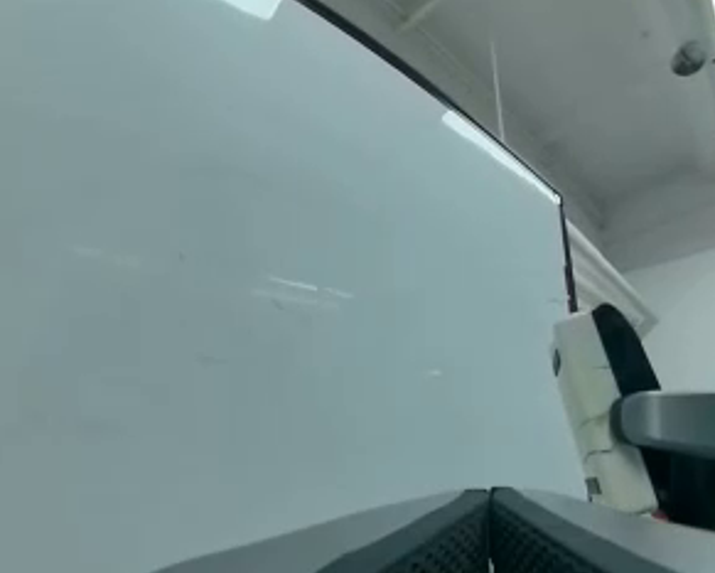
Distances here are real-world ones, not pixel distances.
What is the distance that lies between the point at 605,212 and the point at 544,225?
359.3 cm

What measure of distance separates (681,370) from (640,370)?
10.983 feet

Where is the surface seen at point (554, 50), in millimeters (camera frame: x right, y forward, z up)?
(1109, 1909, 1540)

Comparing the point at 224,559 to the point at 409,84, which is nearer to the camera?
the point at 224,559

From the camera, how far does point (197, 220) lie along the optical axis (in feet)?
0.911

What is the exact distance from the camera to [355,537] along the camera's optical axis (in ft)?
0.252

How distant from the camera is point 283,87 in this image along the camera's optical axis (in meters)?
0.352

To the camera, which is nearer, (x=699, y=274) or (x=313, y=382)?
(x=313, y=382)

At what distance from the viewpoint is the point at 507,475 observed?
14.88 inches

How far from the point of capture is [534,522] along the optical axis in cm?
7.0

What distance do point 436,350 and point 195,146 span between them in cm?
28.1

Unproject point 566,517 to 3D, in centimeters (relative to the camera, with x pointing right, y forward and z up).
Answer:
(4.7, 6.9, -5.7)

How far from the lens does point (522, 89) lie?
2.239 meters

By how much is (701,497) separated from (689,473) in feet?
0.051

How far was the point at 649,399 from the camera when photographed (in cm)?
12.5

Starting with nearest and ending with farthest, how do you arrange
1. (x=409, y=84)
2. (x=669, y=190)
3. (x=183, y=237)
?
(x=183, y=237) → (x=409, y=84) → (x=669, y=190)

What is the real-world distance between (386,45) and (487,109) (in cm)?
86.0

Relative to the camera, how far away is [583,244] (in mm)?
1477

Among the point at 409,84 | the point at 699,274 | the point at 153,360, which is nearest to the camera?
the point at 153,360

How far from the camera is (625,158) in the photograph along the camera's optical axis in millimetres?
2602

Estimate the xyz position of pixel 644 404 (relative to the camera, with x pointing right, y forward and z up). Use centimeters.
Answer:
(12.5, 12.6, -5.3)

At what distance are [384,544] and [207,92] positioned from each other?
1.132 feet

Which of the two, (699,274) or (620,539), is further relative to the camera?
(699,274)
